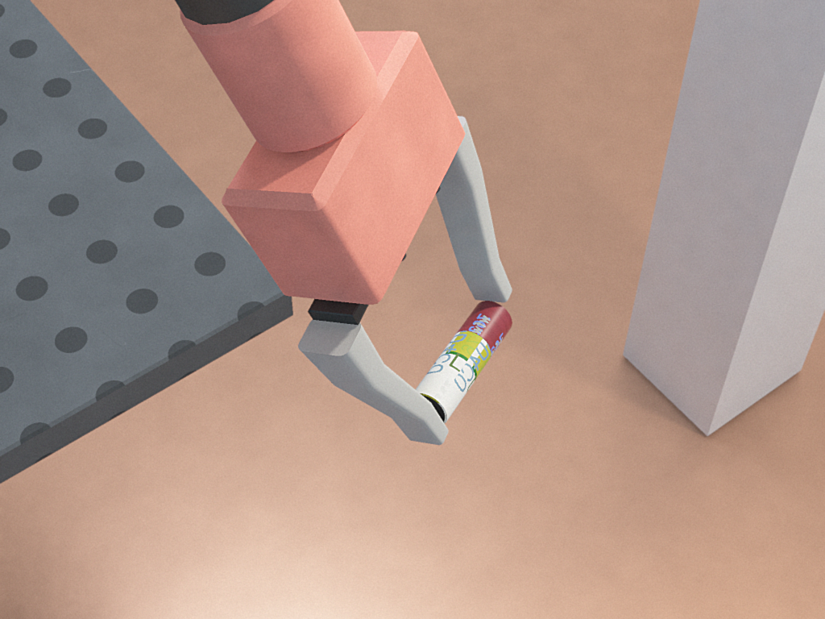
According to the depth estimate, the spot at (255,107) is 48.3 centimetres from the camera.
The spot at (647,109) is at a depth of 234.9 centimetres.
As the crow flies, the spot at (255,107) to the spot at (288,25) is 3.5 centimetres.
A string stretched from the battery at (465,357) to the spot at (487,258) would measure 4.3 centimetres.
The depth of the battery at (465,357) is 60.9 centimetres.
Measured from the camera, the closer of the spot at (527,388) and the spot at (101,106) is the spot at (101,106).
